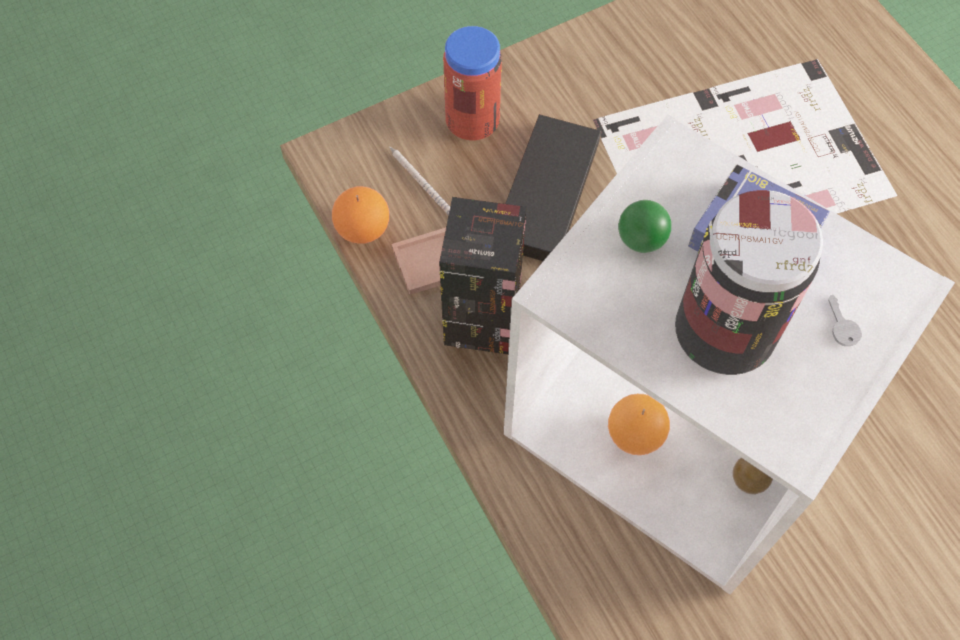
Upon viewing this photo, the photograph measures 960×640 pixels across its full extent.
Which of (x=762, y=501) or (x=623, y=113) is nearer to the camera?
(x=762, y=501)

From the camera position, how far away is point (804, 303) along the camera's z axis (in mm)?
905

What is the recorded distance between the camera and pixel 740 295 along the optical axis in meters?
0.76

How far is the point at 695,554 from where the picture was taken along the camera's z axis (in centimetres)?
111.2

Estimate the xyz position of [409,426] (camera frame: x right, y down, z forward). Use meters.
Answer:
(-0.135, 0.205, 2.174)

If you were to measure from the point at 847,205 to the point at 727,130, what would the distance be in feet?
0.54

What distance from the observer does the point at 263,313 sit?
2281mm

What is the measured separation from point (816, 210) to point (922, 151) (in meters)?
0.51

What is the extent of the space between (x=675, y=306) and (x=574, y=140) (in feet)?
1.50

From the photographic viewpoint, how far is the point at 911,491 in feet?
3.78

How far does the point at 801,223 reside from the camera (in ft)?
2.51

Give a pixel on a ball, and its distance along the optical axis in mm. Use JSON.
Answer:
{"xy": [750, 478], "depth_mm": 1110}

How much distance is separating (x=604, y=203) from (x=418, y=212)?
15.51 inches

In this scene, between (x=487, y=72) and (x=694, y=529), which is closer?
(x=694, y=529)

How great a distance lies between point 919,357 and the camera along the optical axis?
3.998ft

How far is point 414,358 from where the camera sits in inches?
47.86

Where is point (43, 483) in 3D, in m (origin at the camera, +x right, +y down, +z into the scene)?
(-0.818, 0.306, 2.121)

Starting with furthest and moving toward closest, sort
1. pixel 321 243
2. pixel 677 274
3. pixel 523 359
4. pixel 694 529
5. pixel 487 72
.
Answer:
pixel 321 243, pixel 487 72, pixel 694 529, pixel 523 359, pixel 677 274

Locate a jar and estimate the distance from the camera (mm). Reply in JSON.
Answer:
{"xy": [748, 281], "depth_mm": 749}
